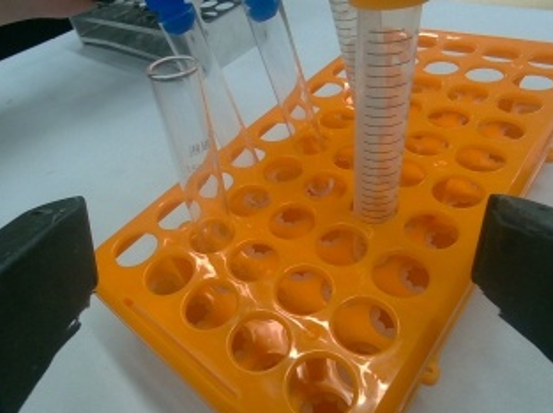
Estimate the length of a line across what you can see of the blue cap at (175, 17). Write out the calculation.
Physical size ≈ 1.3 cm
Endpoints: (158, 17), (195, 17)
Size in pixels = 195 − 158 = 37 px
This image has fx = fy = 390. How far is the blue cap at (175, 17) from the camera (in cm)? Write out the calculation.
Depth = focal length × physical size / size in pixels = 390 × 1.3 / 37 = 13.7 cm
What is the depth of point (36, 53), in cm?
50.7
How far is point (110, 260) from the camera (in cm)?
15.2
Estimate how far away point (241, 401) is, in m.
0.10
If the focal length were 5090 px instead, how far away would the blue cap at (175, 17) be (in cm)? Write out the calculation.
Depth = focal length × physical size / size in pixels = 5090 × 1.3 / 37 = 178.8 cm
